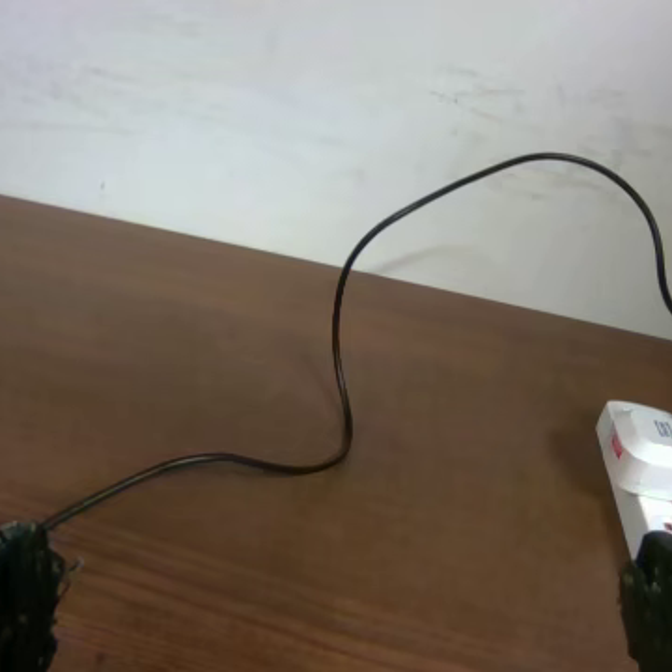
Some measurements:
**Left of the end effector or right of it, where's the charger @ 663,441? Format: JSON**
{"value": "right"}

**Moving forward 0.5 m along where it's aimed, does the hand stay short of the charger @ 663,441? Format: JSON**
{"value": false}

